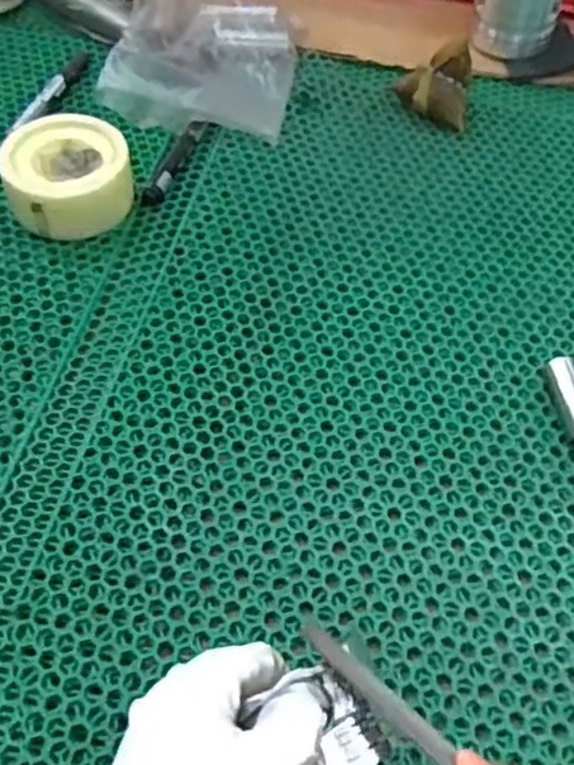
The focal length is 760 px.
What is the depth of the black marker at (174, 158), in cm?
64.0
